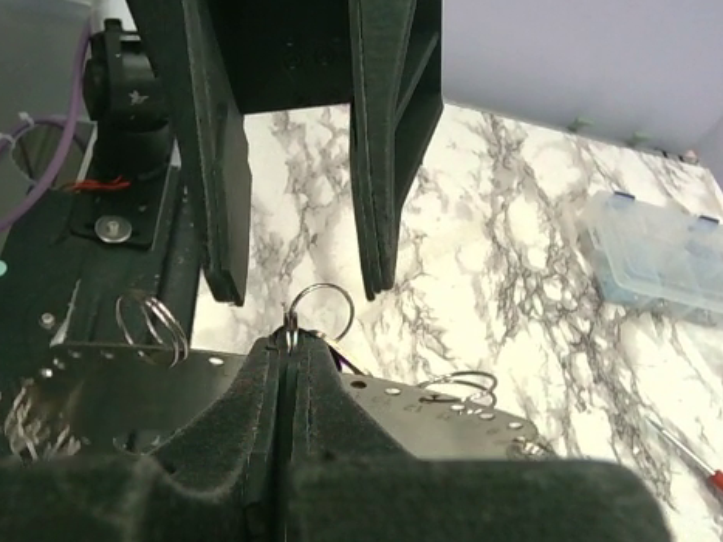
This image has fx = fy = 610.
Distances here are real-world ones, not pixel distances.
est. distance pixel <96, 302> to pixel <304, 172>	0.259 meters.
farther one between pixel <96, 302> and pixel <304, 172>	Pixel <304, 172>.
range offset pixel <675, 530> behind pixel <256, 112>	0.313 meters.
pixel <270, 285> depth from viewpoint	0.532 meters.
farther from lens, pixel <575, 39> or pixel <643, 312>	Pixel <575, 39>.
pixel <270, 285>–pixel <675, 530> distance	0.396 meters.
